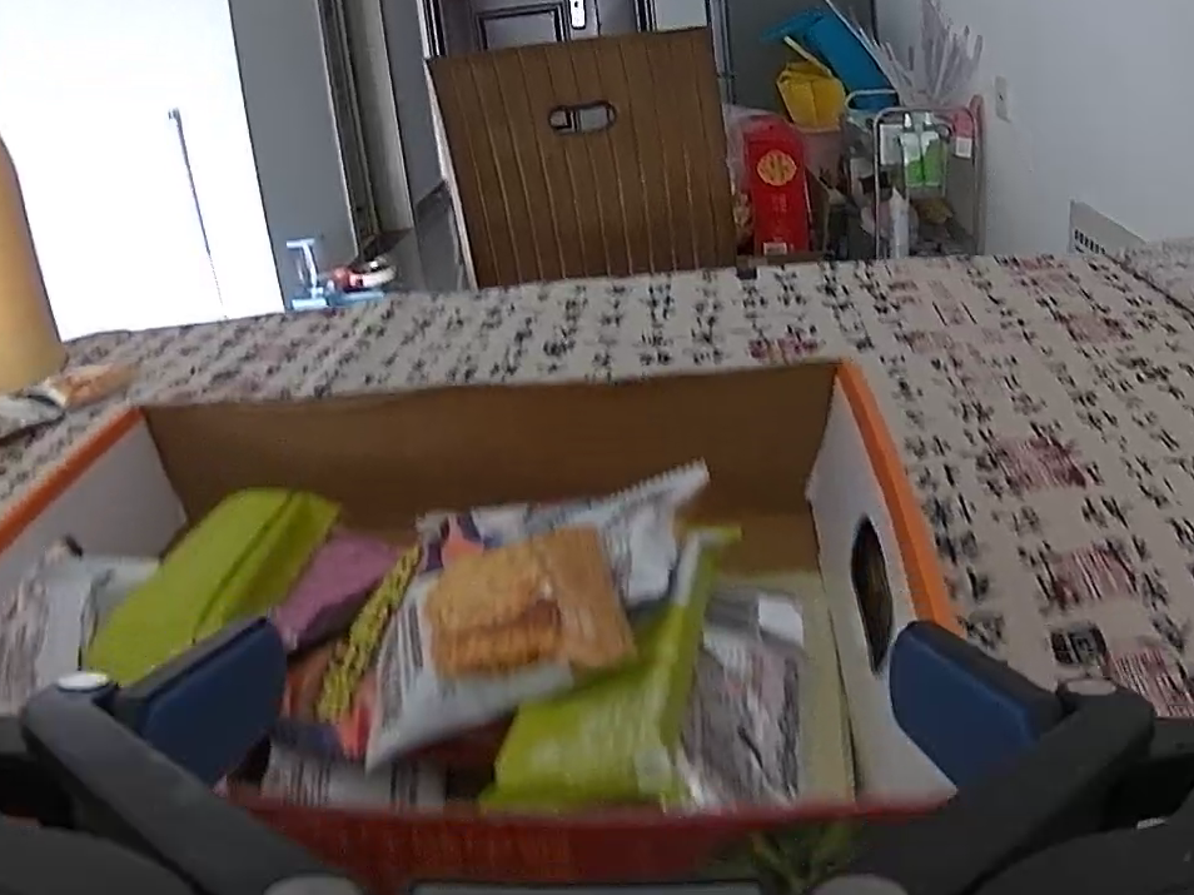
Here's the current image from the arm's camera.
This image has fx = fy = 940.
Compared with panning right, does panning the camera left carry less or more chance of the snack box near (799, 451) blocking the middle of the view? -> less
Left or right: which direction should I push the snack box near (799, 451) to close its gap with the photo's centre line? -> left
